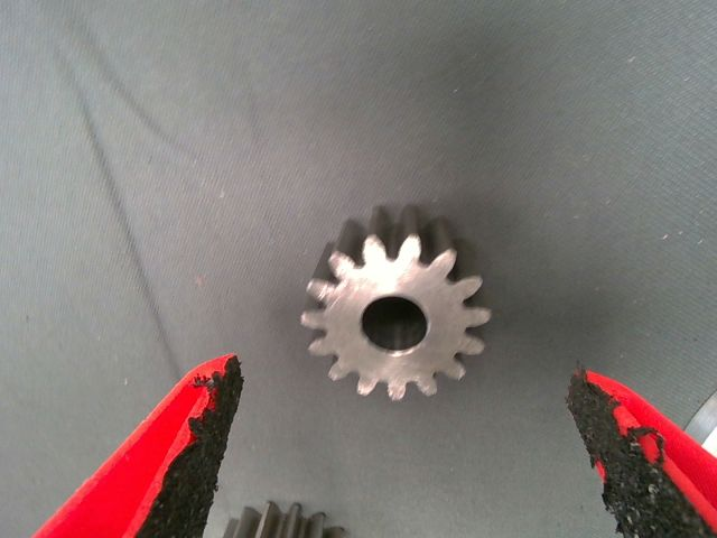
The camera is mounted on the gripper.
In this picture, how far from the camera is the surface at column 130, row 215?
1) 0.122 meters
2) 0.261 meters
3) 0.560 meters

1)

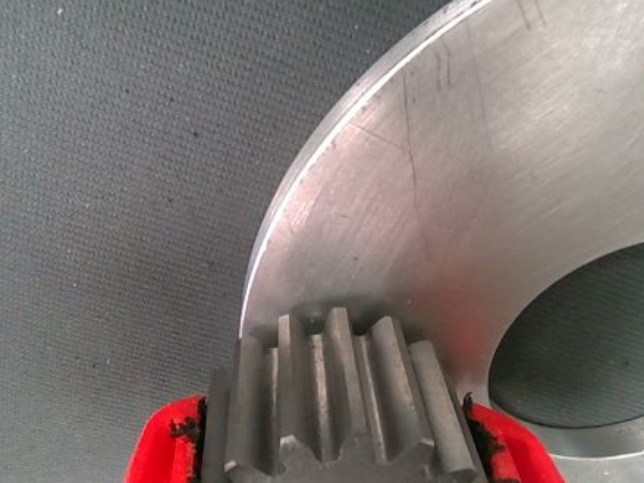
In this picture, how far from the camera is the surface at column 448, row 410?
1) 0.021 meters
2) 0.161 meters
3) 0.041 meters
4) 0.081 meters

4)

